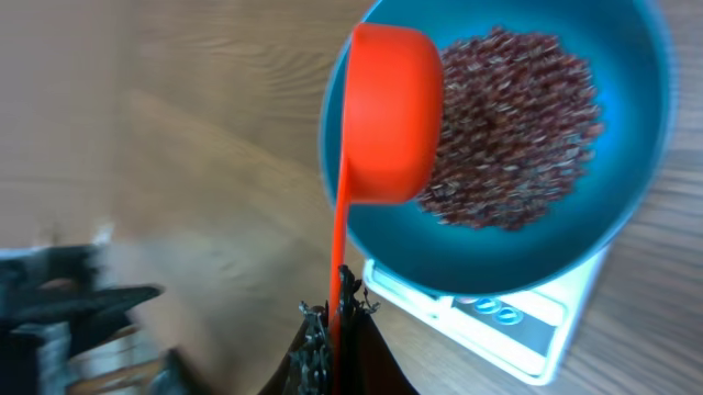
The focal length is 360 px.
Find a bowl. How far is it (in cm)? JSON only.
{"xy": [649, 131], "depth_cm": 13.3}
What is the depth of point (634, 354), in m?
0.203
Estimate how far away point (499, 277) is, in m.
0.171
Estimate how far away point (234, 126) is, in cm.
47.7
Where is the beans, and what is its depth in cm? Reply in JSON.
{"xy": [516, 121], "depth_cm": 20.0}
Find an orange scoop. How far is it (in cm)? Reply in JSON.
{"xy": [391, 121], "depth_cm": 10.0}
